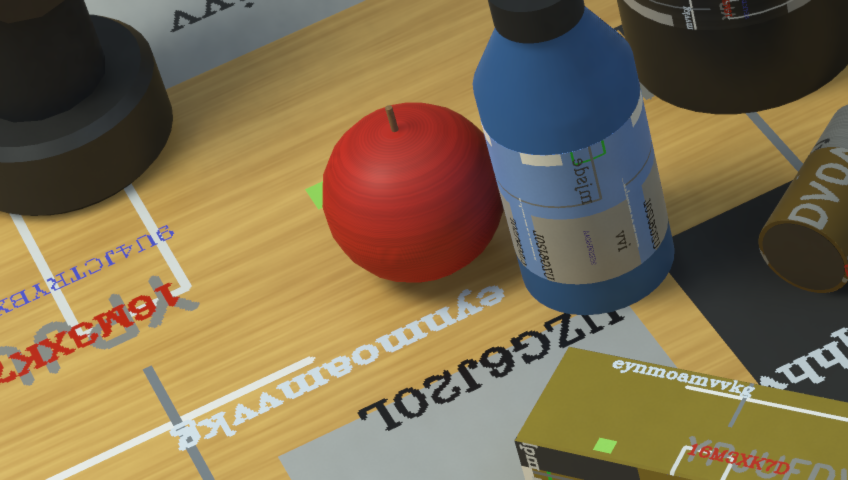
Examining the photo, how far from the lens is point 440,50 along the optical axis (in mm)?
1119

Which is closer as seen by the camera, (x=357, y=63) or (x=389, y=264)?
(x=389, y=264)

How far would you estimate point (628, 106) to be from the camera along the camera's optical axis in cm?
95.0

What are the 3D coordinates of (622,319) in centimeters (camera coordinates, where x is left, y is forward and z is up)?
(-6.7, 99.2, -2.7)

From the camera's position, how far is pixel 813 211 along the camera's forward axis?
96.3 centimetres

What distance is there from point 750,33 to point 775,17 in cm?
1.0

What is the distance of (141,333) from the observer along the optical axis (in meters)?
1.038

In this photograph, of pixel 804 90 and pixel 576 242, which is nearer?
pixel 576 242

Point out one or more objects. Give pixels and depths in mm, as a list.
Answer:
- bottle [572, 156]: 948 mm

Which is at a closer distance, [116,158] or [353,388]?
[353,388]

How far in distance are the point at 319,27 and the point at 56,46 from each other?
123 millimetres

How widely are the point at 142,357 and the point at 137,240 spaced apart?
0.205 ft

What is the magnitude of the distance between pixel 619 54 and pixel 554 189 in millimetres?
49

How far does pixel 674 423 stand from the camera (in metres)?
0.901

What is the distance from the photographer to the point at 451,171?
989mm

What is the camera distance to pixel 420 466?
0.962 metres

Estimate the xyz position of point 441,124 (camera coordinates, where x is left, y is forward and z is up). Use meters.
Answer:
(-0.006, 0.999, 0.040)

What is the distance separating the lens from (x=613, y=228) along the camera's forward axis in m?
0.972
